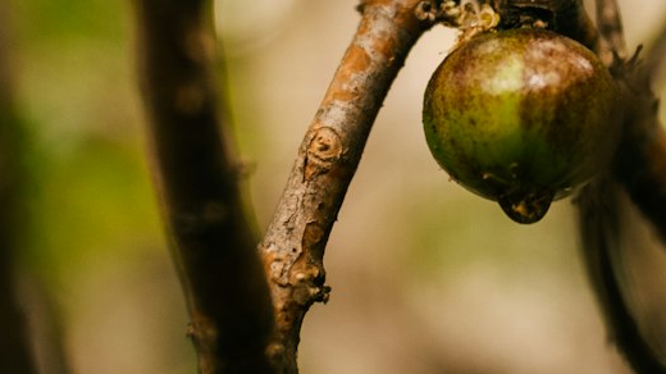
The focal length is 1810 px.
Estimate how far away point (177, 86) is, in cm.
16.8
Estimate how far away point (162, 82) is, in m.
0.167
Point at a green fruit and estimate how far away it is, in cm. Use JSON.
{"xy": [520, 117], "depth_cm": 22.8}
